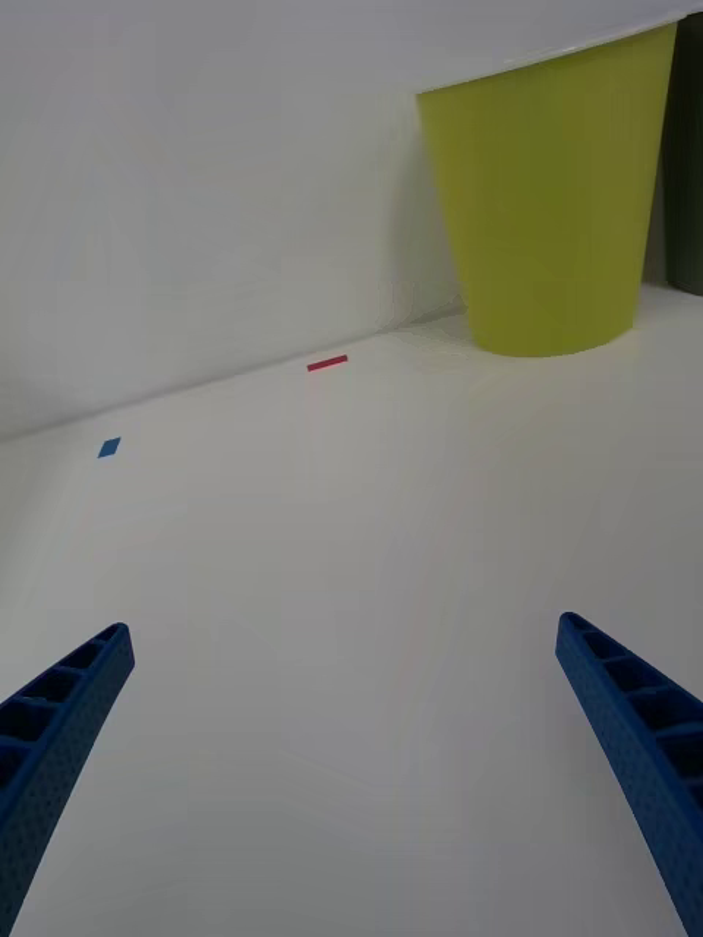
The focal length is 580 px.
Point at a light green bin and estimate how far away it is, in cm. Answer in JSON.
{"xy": [548, 199], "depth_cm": 44.3}
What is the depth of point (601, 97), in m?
0.396
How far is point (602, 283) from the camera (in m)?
0.483
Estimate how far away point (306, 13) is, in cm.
50.6
